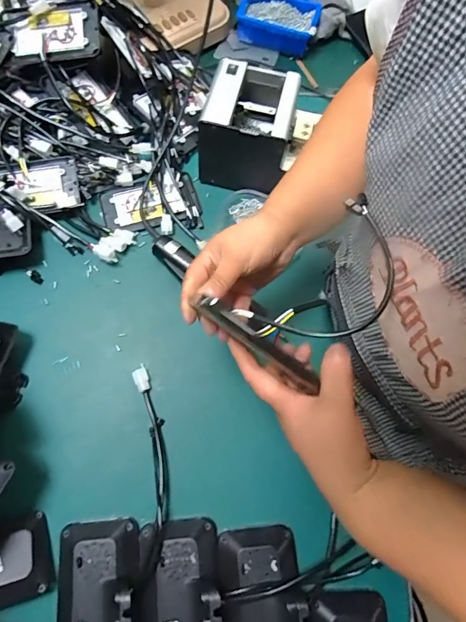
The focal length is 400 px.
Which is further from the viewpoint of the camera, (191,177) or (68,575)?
(191,177)

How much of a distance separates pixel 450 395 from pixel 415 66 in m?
0.217

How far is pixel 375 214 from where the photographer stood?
1.060 ft

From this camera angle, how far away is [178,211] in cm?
63.9

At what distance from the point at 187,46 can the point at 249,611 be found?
0.874 metres

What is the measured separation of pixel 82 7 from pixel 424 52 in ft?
1.856

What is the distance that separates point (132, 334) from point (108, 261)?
120mm

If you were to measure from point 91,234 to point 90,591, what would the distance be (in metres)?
0.457

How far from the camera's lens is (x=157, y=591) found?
48.1 centimetres

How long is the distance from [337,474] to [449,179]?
23.0 centimetres

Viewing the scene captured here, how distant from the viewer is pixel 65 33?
56.5 centimetres

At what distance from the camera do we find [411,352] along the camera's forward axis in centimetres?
31.1

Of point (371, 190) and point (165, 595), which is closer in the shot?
point (371, 190)

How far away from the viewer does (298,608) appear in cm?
46.5

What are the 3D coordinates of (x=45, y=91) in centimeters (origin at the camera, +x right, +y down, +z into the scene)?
(-30.9, -36.2, 60.4)

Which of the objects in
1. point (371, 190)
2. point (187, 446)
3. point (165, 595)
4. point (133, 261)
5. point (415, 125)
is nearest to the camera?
point (415, 125)

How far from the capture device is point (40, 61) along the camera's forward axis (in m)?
0.572

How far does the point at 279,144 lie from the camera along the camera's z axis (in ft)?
1.743

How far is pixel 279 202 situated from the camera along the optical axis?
39.4 centimetres

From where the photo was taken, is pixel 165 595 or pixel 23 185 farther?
pixel 23 185

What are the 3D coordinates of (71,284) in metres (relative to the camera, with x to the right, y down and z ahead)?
(-0.251, -0.044, 0.595)

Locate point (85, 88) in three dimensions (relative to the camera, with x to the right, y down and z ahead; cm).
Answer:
(-24.7, -37.2, 61.7)

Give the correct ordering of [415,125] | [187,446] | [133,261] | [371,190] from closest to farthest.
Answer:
[415,125]
[371,190]
[187,446]
[133,261]
